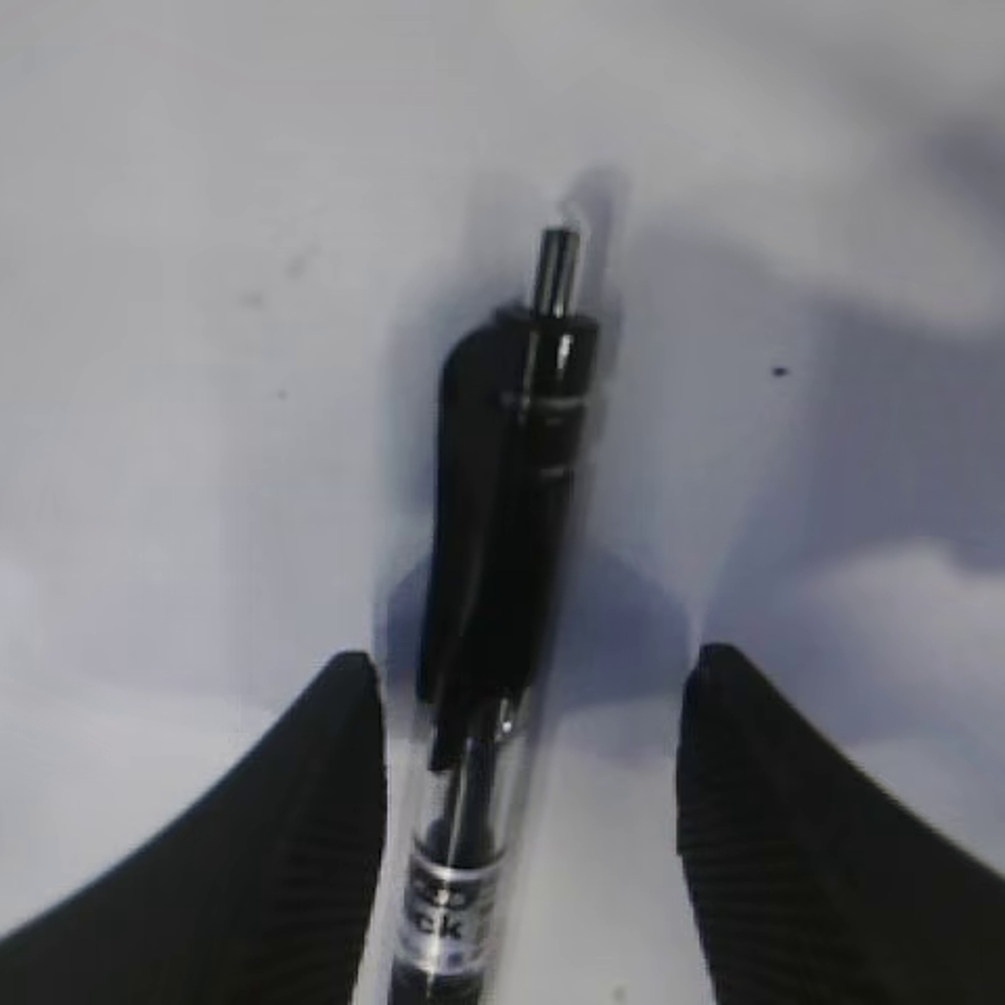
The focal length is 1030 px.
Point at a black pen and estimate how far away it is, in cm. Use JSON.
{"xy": [518, 375], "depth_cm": 10.5}
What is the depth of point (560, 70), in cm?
10.4
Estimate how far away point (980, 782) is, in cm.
12.3
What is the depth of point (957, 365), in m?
0.109
